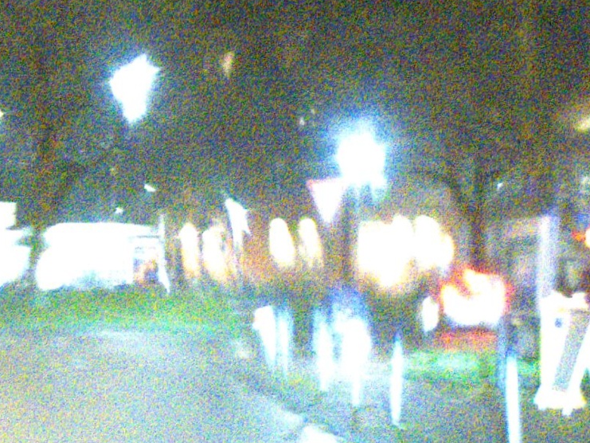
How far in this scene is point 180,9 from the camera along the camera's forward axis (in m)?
31.3

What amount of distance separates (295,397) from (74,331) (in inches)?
670

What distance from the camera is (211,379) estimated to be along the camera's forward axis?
1693 centimetres

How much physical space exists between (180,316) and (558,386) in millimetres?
18824

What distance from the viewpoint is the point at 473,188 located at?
4056 centimetres

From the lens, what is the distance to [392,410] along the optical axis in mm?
13053

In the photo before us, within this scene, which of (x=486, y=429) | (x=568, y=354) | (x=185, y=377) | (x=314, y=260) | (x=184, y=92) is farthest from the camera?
(x=184, y=92)

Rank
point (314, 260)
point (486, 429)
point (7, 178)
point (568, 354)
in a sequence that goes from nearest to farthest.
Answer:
point (486, 429) < point (568, 354) < point (314, 260) < point (7, 178)

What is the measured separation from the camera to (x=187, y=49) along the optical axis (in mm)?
33248

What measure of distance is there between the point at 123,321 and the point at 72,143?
14.4 ft

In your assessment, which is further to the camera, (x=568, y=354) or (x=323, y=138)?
(x=323, y=138)

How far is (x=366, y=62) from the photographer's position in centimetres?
2324

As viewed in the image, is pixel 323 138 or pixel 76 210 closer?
pixel 323 138

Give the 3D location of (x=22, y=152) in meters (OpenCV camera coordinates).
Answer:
(-6.71, -1.64, 31.35)

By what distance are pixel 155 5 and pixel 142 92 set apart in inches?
147

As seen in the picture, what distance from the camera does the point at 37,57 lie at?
3390cm

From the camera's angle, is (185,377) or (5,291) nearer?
(185,377)

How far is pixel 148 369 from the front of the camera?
18231 millimetres

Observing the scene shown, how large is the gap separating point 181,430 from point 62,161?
74.0 ft

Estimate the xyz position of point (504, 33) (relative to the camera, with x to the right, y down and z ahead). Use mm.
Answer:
(2717, -2344, 17230)

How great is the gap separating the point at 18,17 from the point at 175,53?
14.7ft

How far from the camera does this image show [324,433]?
39.7 feet

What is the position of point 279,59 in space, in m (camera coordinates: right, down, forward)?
(-0.25, -2.35, 19.76)
